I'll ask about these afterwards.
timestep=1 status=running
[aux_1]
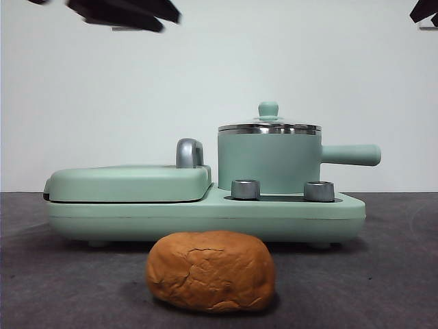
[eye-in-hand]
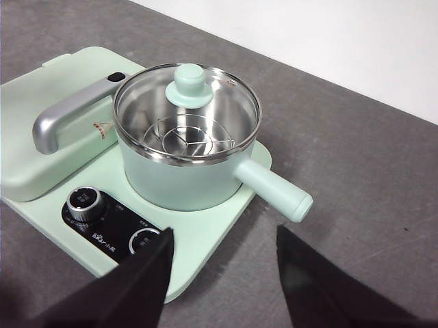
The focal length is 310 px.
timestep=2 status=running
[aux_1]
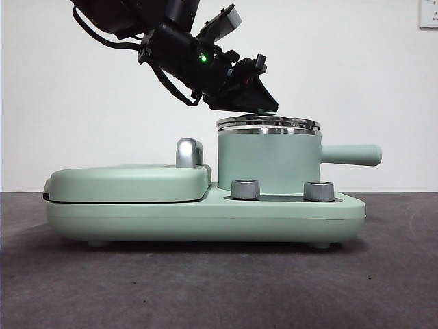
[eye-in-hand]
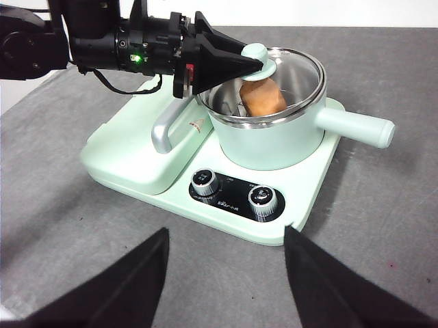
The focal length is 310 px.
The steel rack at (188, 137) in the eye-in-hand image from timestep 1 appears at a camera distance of 375mm.
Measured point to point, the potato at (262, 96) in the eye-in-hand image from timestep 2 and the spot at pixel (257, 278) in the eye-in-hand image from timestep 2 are 222mm apart.
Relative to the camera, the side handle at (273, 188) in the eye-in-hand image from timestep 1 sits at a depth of 307mm.
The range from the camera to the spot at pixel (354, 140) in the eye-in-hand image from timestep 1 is 541mm.
